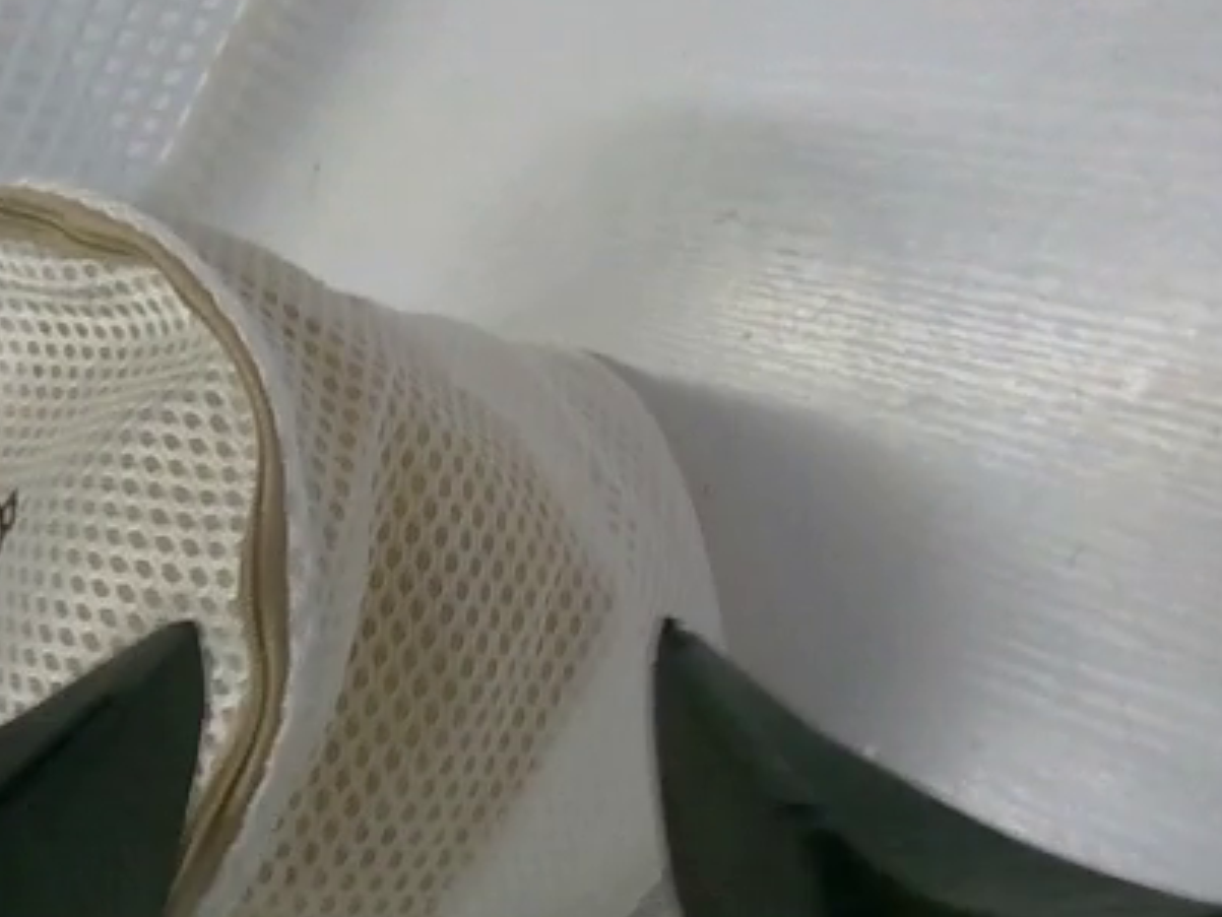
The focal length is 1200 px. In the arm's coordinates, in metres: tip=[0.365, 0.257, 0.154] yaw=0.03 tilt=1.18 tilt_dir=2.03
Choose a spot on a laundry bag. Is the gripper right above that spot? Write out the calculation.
Laundry bag: pixel (99, 428)
Where the gripper would land: (925, 654)
Gap right in the image ≈ -0.073 m
Gap up in the image ≈ 0.037 m
Image right, in the arm's axes = (cos(yaw), sin(yaw)) = (cos(0.03), sin(0.03)) = (1.000, 0.030)
Image up, in the arm's axes = (-sin(yaw), cos(yaw)) = (-0.030, 1.000)
Move = gap right × image right + gap up × image up = -0.073 × (1.000, 0.030) + 0.037 × (-0.030, 1.000) = (-0.074, 0.035) m
Target = tip + move = (0.365, 0.257) + (-0.074, 0.035) = (0.291, 0.292) m
Length of the move = √((-0.074)² + 0.035²) = 0.082 m
Lined up (within 0.02 m)? 0.082 ≥ 0.02, so no
